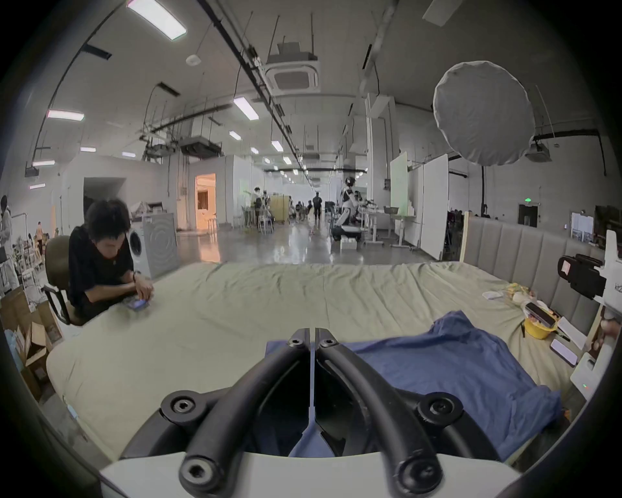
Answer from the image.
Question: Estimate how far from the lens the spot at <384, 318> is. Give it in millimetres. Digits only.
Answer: 550

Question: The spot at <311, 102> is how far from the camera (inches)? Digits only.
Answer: 209.9

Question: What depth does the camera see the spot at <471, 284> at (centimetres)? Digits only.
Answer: 71.9

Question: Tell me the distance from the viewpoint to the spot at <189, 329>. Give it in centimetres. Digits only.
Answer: 44.9

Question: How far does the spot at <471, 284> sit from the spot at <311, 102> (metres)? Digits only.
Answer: 7.271

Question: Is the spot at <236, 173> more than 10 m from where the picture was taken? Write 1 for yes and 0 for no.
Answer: 0

